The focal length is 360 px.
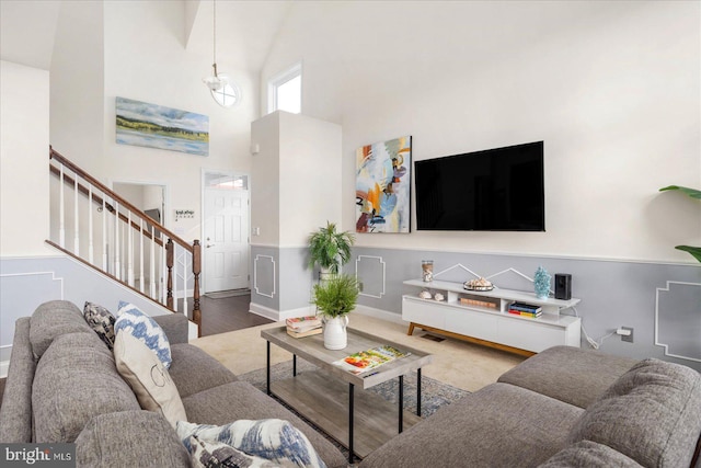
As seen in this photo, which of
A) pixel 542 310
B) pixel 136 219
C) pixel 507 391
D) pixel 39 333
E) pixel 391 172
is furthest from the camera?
pixel 136 219

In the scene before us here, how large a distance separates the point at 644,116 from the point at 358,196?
3.08m

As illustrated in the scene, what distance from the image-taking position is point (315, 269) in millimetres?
5055

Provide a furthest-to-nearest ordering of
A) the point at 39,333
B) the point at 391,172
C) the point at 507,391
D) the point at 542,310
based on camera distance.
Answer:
the point at 391,172
the point at 542,310
the point at 507,391
the point at 39,333

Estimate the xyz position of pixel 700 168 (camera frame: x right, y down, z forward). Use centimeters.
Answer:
(248, -47, 252)

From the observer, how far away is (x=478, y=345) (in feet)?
11.9

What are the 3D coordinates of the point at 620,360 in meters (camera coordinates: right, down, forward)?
(1.55, 0.72, 2.04)

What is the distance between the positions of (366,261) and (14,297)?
11.7ft

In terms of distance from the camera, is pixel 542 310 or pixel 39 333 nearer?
pixel 39 333

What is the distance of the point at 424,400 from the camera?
8.12 ft

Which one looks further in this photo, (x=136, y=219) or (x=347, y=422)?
(x=136, y=219)

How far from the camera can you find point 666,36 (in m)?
2.65

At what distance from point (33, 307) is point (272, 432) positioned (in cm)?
327

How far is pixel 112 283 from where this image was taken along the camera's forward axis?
129 inches

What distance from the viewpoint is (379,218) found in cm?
465

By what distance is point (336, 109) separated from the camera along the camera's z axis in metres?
5.28

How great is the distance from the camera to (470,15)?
148 inches

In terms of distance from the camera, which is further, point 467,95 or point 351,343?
point 467,95

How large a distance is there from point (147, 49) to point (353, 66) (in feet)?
11.4

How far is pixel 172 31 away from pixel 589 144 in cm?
643

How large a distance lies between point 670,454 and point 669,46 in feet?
10.3

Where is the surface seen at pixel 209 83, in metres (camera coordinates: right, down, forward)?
(-1.97, -2.10, 4.99)

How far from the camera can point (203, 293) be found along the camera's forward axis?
20.8ft
